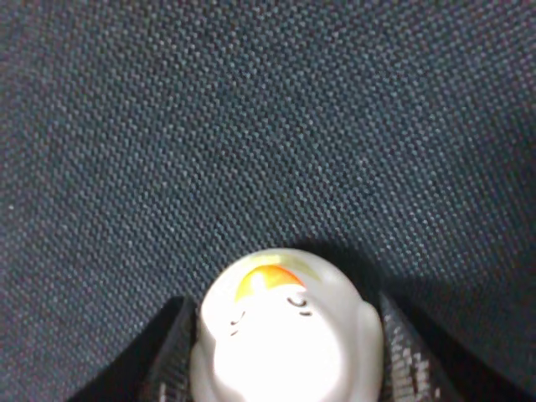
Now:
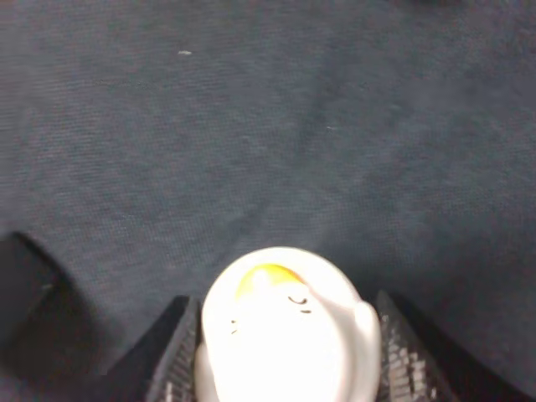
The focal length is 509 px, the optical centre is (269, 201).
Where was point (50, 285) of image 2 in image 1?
out of view
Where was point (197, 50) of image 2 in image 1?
out of view
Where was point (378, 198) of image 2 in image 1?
out of view
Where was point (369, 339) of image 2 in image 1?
moved
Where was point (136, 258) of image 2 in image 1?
out of view
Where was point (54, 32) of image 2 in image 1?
out of view
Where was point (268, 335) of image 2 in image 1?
moved
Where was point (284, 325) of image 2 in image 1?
moved
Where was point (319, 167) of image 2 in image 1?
out of view
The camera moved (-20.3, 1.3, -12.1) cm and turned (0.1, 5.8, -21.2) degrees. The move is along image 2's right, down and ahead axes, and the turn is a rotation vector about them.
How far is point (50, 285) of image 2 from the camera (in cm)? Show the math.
Same point in image 1: out of view, so can't triangulate
Estimated depth: about 25.1 cm
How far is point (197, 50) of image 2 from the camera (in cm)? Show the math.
Same point in image 1: out of view, so can't triangulate
Estimated depth: about 23.1 cm
